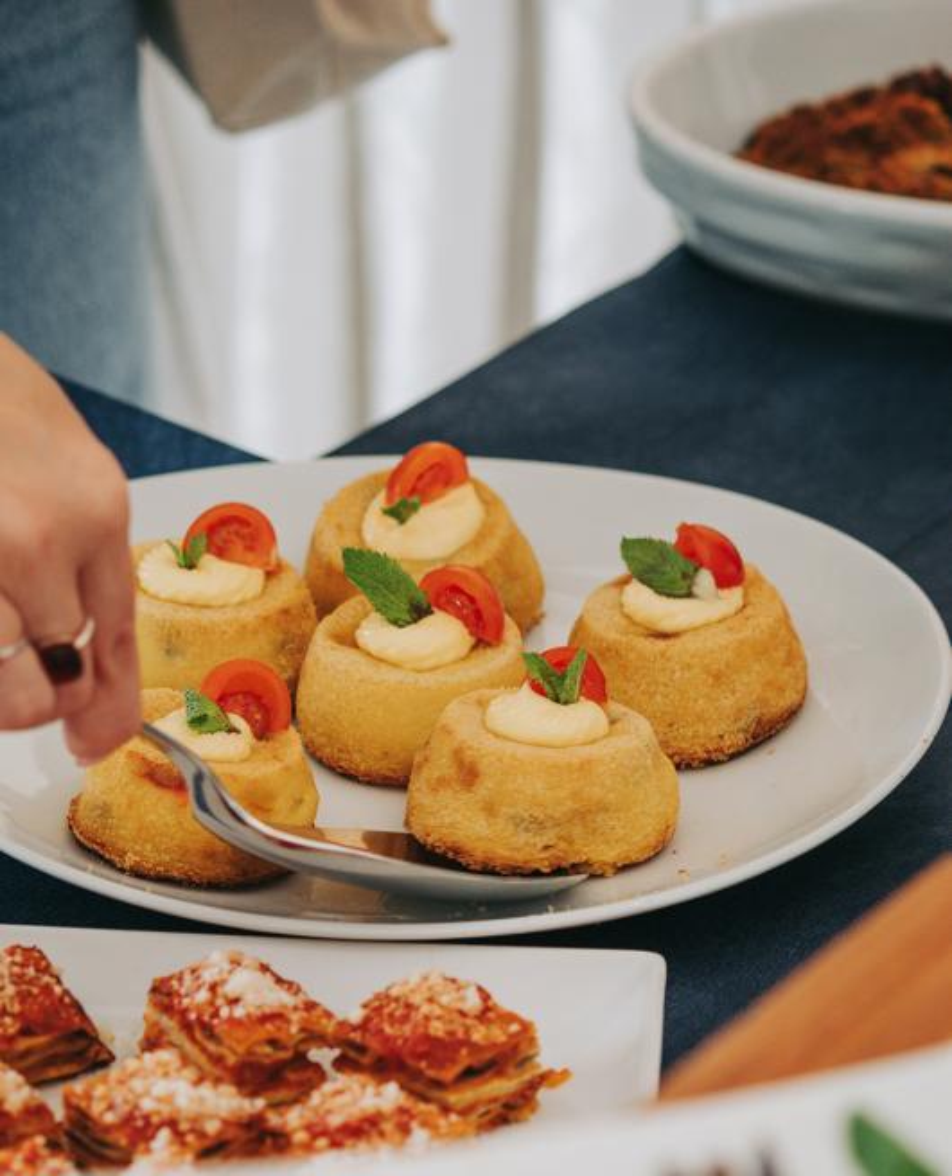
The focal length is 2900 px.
**Report the depth value at the silver spoon at (347,846).
a. 1419 millimeters b. 756 millimeters c. 2664 millimeters**
b. 756 millimeters

**What's nearer the camera in this picture, the cherry tomato slice at (238,535) or point (61,532)?
a. point (61,532) b. the cherry tomato slice at (238,535)**
a. point (61,532)

**Find the real distance, not the image one, between the silver spoon at (347,846) and the silver ring on finger at (65,654).
a. 124 millimeters b. 60 millimeters**
a. 124 millimeters

